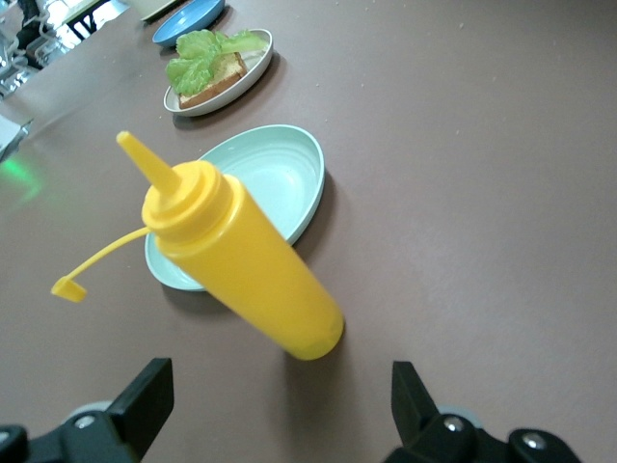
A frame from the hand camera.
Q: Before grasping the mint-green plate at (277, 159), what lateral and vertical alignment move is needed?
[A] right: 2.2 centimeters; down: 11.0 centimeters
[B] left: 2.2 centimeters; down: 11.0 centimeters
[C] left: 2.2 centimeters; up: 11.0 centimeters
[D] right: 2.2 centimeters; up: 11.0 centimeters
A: C
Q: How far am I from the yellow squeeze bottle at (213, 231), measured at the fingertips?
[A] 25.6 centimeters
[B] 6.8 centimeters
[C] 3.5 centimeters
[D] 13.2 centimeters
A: B
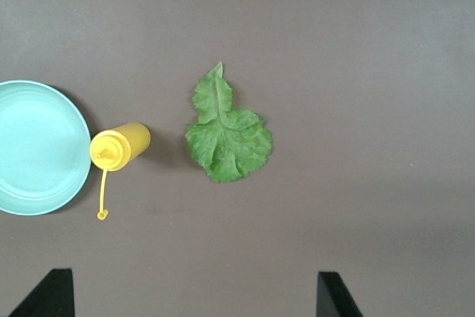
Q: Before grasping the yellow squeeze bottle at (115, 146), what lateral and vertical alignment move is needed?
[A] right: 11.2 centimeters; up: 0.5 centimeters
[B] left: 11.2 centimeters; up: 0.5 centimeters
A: B
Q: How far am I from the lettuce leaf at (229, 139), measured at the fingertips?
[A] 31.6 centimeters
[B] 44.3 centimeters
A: B
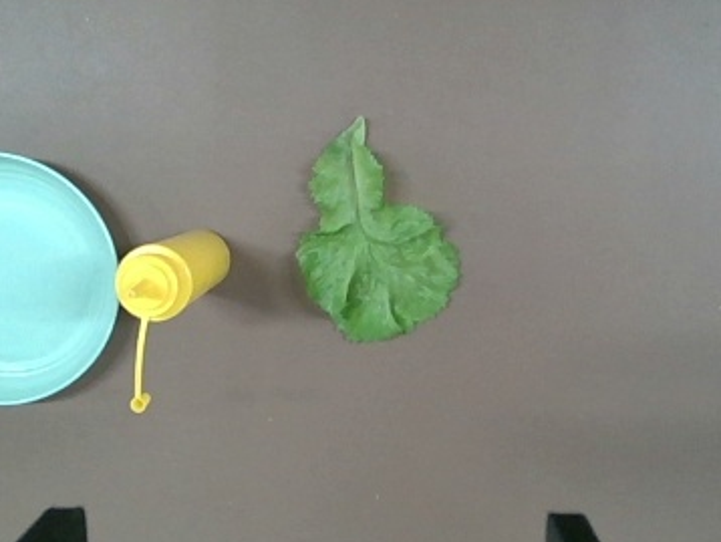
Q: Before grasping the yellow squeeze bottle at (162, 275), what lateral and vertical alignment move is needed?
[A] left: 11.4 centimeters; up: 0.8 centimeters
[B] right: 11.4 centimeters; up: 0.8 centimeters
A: A
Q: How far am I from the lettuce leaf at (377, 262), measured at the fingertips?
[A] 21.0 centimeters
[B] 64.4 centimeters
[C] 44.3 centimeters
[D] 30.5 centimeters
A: C
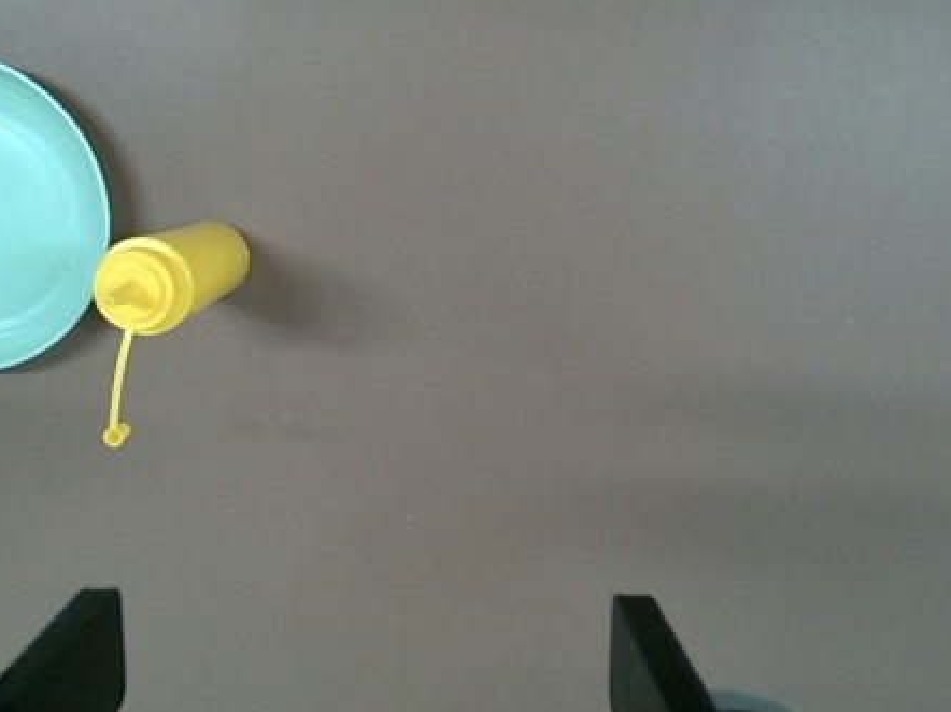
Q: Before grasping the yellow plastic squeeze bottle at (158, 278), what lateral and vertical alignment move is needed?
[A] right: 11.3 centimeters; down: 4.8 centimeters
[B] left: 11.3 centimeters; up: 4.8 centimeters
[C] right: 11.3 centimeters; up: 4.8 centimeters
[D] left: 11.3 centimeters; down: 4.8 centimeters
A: B
